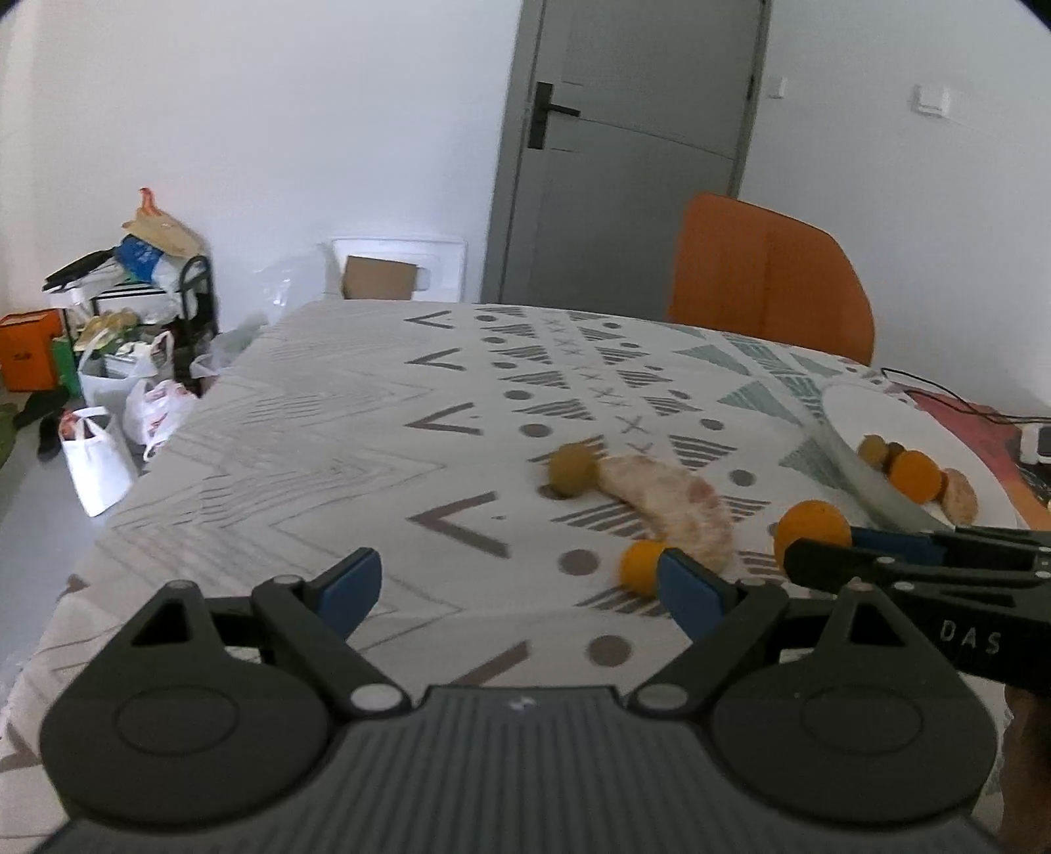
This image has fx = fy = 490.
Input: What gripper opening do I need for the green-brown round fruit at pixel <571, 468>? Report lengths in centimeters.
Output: 2.6 centimeters
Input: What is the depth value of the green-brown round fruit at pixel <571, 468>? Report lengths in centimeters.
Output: 24.3 centimeters
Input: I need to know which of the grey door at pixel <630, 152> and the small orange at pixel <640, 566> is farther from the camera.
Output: The grey door
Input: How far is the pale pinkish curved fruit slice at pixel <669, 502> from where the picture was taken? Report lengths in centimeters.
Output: 23.7 centimeters
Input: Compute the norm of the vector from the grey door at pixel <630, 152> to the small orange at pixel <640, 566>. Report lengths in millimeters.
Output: 1617 millimeters
